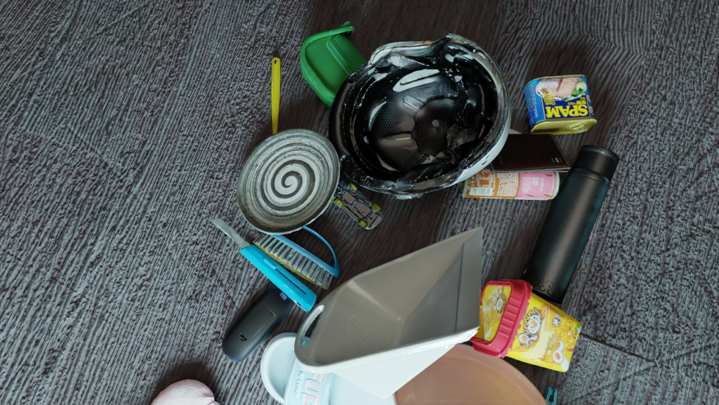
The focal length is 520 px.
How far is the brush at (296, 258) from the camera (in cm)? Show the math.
Edge pixels: (257, 237), (329, 287)
True size across the view ≈ 13.6 cm
Size in pixels = √((329 - 257)² + (287 - 237)²) = 88 px
Depth = focal length · true size / size in pixels = 520 · 13.6 / 88 = 80.4 cm
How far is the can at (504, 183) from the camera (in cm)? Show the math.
Edge pixels: (463, 182), (559, 185)
True size across the view ≈ 15.3 cm
Size in pixels = √((559 - 463)² + (185 - 182)²) = 96 px
Depth = focal length · true size / size in pixels = 520 · 15.3 / 96 = 82.9 cm
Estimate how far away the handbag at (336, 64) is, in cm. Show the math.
Edge pixels: (306, 38), (332, 105)
True size across the view ≈ 11.9 cm
Size in pixels = √((332 - 306)² + (105 - 38)²) = 72 px
Depth = focal length · true size / size in pixels = 520 · 11.9 / 72 = 85.9 cm
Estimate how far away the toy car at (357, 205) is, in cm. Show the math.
Edge pixels: (336, 188), (378, 224)
True size across the view ≈ 8.8 cm
Size in pixels = √((378 - 336)² + (224 - 188)²) = 55 px
Depth = focal length · true size / size in pixels = 520 · 8.8 / 55 = 83.2 cm
